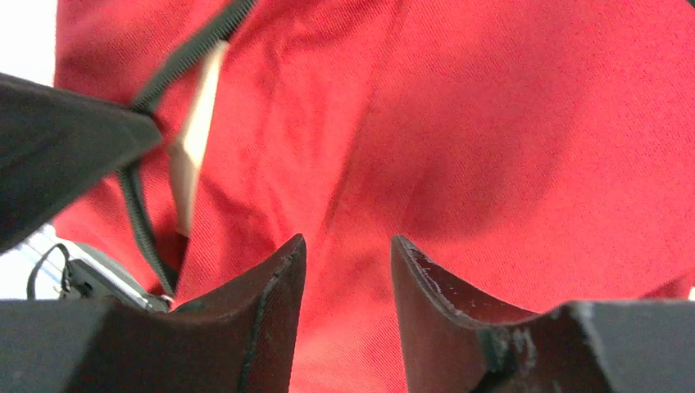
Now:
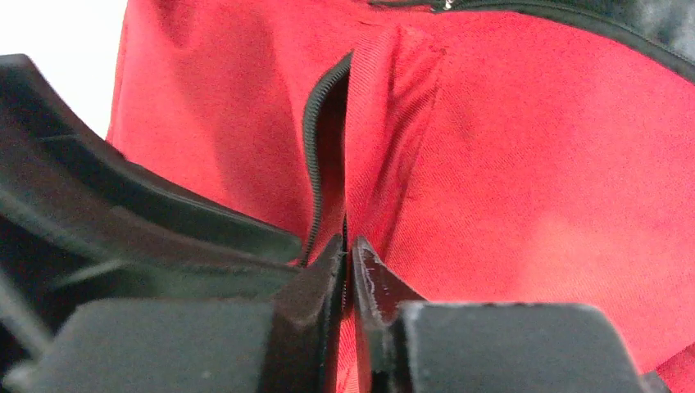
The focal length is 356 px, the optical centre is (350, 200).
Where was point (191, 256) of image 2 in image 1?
moved
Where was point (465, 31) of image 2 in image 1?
out of view
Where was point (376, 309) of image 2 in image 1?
on the gripper
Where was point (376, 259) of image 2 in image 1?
on the gripper
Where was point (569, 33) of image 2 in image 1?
out of view
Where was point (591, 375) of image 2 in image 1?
on the gripper
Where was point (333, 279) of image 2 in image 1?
on the gripper
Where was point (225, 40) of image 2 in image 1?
out of view
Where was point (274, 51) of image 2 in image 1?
out of view
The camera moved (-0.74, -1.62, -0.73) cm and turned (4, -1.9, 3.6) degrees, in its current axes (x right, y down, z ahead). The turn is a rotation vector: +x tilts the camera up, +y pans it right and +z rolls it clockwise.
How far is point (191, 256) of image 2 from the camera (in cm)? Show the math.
Match in image 1: it moved, so can't triangulate
Depth ≈ 10.4 cm
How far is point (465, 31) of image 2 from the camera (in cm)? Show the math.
Match in image 1: out of view, so can't triangulate
Depth ≈ 17.9 cm
